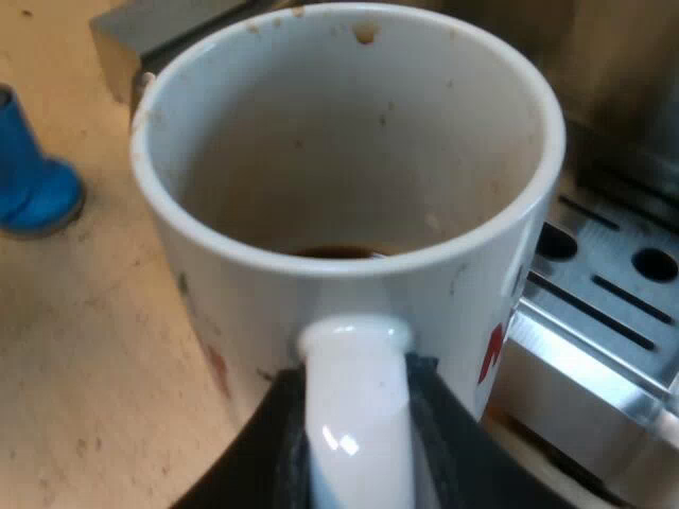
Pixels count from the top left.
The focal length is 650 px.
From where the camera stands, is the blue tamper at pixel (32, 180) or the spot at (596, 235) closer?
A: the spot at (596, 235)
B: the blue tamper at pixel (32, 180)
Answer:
A
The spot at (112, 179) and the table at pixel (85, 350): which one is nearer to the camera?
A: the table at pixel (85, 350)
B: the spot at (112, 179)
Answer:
A
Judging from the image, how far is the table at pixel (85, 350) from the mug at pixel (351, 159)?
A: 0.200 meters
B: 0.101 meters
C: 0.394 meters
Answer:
A
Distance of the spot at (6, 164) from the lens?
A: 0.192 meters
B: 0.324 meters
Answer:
B
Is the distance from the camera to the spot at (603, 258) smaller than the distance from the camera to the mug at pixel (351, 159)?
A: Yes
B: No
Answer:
B
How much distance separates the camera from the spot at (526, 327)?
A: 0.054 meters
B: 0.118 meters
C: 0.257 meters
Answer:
C
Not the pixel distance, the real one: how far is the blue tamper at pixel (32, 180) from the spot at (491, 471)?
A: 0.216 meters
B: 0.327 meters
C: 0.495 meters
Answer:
B
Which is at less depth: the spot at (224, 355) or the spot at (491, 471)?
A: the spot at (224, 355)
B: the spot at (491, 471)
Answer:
B
